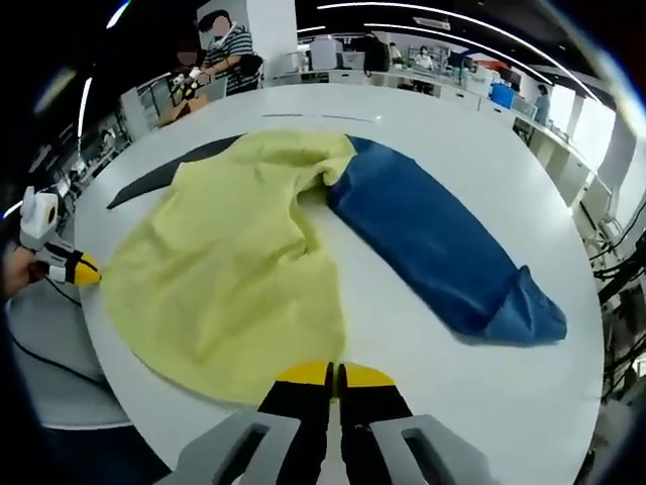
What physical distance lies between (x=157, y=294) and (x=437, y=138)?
0.467 meters

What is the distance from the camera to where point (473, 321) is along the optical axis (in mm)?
127

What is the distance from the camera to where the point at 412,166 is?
0.773 feet

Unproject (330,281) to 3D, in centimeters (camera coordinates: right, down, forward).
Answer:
(-0.1, 1.4, 14.8)

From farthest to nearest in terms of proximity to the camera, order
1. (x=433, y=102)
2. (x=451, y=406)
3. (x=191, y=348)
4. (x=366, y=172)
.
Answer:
(x=433, y=102)
(x=366, y=172)
(x=191, y=348)
(x=451, y=406)

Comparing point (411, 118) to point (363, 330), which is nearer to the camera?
point (363, 330)

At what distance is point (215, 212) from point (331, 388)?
0.199m

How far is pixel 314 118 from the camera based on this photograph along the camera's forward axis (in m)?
0.381

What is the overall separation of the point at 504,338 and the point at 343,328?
0.126 m

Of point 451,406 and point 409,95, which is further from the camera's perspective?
point 409,95

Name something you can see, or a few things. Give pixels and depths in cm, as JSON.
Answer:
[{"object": "blue sleeve", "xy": [434, 243], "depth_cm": 16.8}]

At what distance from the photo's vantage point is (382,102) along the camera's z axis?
473 millimetres

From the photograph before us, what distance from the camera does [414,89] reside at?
3.181 m

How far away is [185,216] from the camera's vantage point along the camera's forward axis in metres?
0.199

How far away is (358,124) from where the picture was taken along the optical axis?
0.346 metres

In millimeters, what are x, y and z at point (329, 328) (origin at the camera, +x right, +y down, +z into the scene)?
(-1, 43, 130)

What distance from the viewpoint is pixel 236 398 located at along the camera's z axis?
104mm

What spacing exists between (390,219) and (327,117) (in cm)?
33.5
